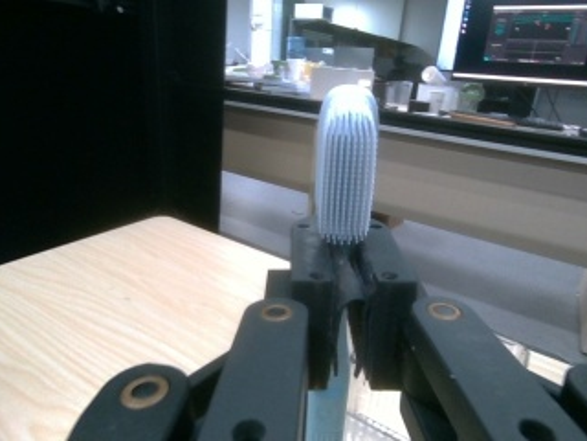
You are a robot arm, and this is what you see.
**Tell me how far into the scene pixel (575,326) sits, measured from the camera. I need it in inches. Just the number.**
59.7

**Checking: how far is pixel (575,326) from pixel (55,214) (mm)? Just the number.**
1920

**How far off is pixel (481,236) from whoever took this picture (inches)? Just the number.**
56.7

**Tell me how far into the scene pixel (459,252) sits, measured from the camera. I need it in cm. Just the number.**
204.6

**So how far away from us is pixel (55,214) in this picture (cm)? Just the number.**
129.6

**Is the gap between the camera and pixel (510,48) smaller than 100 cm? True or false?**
False

